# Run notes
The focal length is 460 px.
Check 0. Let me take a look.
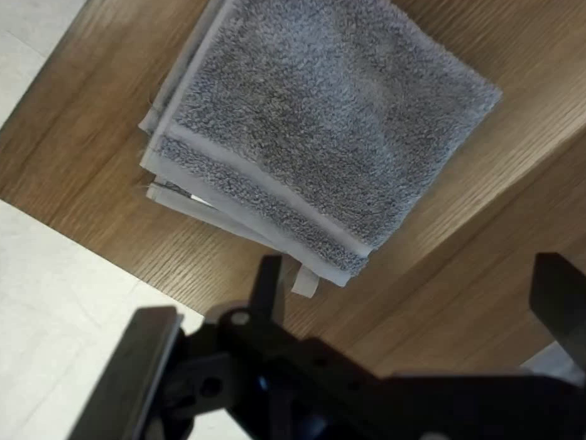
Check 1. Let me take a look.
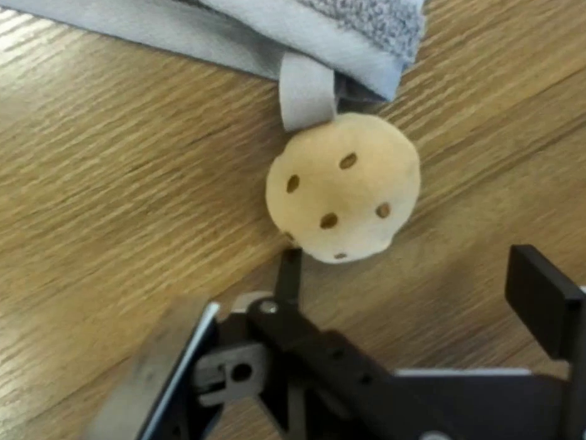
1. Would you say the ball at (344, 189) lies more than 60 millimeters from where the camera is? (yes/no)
yes
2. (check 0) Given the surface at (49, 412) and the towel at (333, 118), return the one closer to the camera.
the towel at (333, 118)
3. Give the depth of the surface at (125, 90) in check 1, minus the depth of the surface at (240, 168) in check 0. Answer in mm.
-152 millimeters
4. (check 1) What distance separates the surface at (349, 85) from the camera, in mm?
about 161 millimeters
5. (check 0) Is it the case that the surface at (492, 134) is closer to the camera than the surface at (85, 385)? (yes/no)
yes
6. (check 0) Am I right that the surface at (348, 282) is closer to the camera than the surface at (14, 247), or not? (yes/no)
yes
